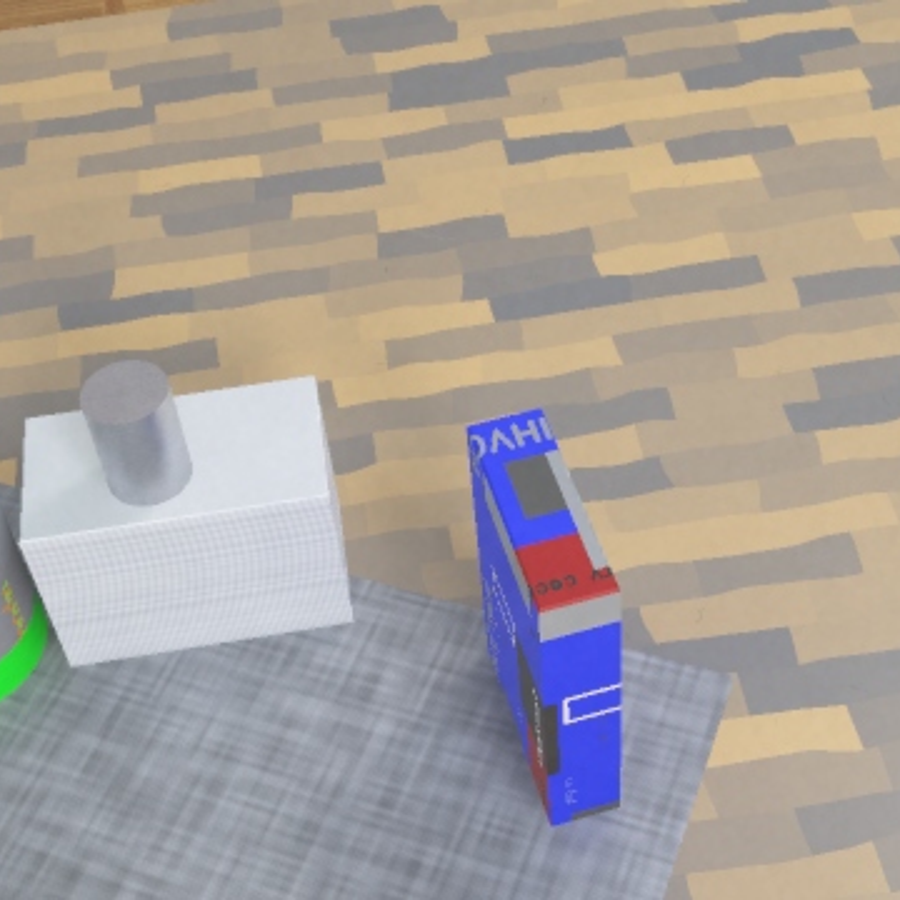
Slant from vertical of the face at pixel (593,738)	0°
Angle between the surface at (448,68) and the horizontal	0°
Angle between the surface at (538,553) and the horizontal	0°
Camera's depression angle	47°
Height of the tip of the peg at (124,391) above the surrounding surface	0.03 meters
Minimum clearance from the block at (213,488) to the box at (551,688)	0.04 meters
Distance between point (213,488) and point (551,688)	0.12 meters
